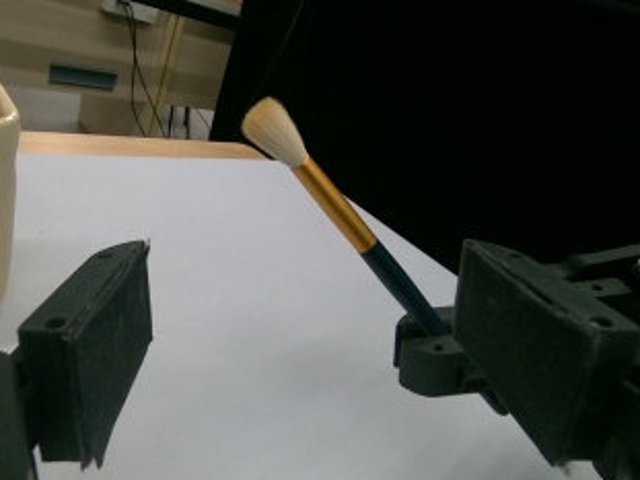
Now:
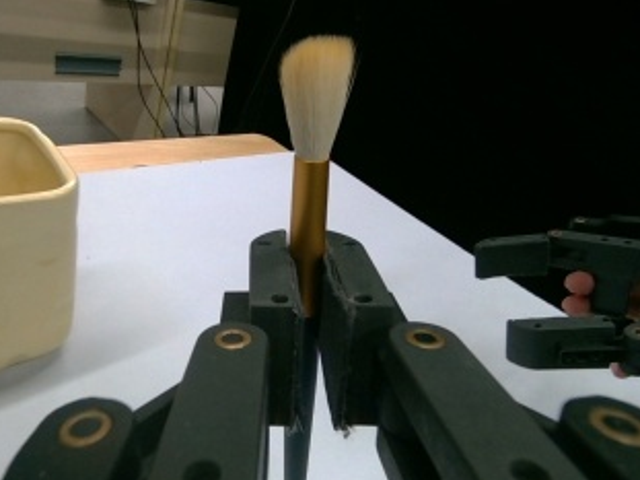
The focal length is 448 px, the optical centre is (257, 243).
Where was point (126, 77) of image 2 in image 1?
[120, 92]
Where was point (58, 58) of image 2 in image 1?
[53, 68]
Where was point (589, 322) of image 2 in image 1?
moved
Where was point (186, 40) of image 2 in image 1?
[182, 61]
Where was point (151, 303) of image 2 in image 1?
hidden
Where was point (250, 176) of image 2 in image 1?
[227, 176]
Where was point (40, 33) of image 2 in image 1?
[36, 41]
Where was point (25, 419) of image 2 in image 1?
out of view
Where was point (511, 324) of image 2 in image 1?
moved
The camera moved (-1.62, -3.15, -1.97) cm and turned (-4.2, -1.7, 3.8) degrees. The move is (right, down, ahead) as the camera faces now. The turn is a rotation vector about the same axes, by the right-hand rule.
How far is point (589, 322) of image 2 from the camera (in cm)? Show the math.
Same point in image 1: it moved, so can't triangulate
Depth by eye ≈ 19.3 cm
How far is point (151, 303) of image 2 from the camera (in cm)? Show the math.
Same point in image 1: hidden, so can't triangulate
Depth by eye ≈ 30.9 cm
